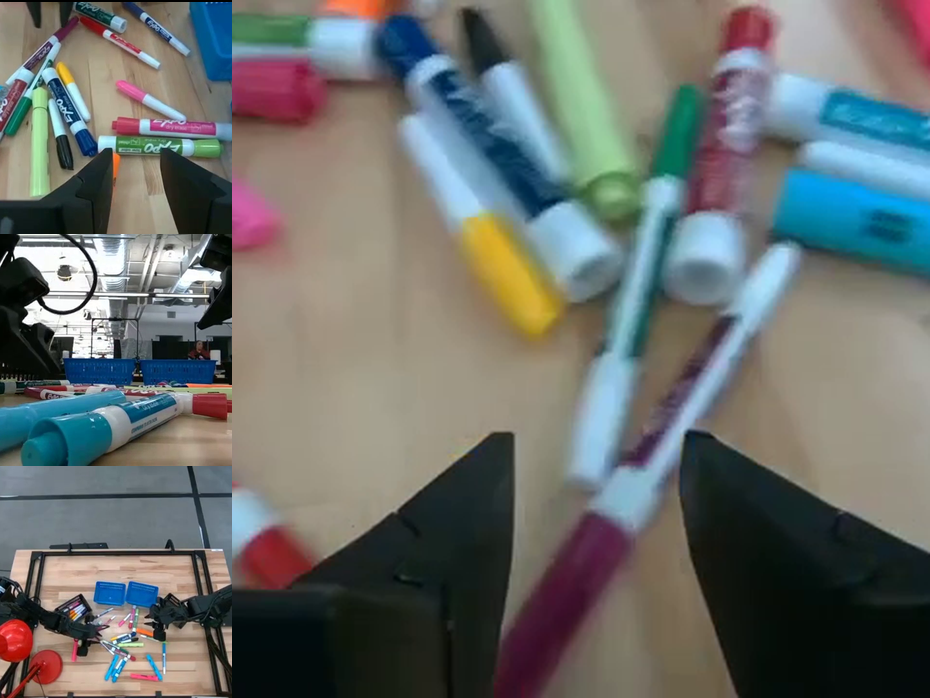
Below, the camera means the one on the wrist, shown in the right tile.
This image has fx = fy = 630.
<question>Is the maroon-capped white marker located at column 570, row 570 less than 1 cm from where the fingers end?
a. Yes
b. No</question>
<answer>b</answer>
